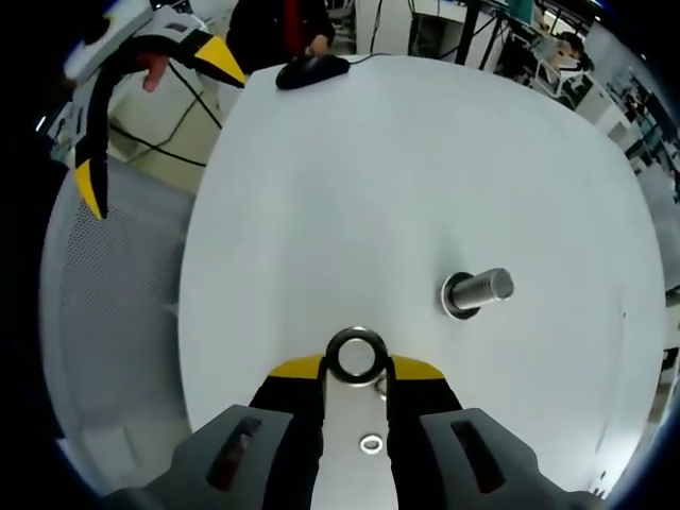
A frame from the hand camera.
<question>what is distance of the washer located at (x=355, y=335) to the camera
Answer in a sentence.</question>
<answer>The washer located at (x=355, y=335) sits 130 mm from the camera.</answer>
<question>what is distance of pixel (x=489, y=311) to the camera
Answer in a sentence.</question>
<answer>Pixel (x=489, y=311) sits 153 mm from the camera.</answer>
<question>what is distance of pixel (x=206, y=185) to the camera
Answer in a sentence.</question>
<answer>Pixel (x=206, y=185) sits 205 mm from the camera.</answer>
